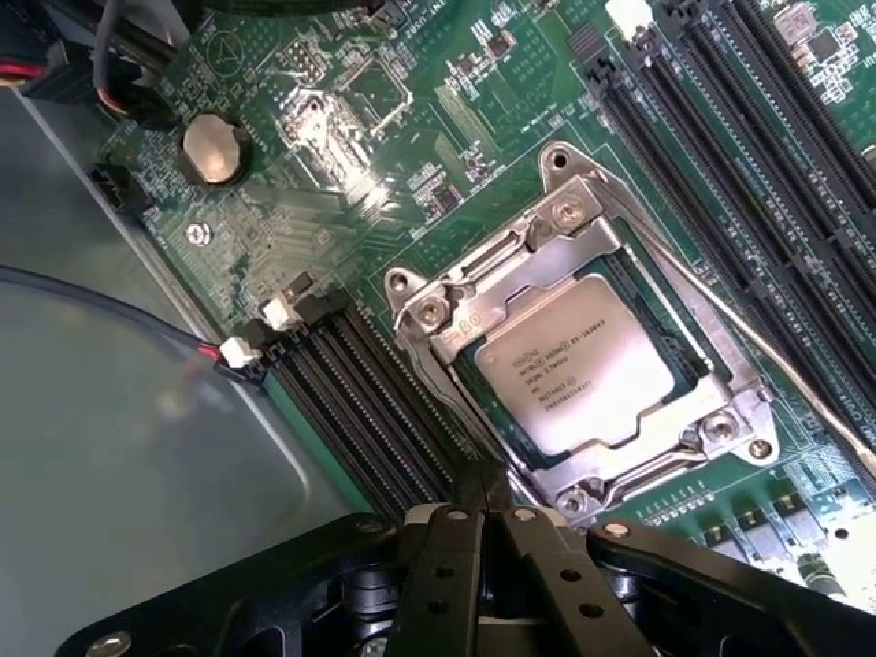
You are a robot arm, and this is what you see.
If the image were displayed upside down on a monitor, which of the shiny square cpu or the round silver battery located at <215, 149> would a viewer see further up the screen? The shiny square cpu
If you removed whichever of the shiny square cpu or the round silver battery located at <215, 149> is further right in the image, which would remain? The round silver battery
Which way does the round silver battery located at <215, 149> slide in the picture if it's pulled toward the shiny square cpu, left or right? Right
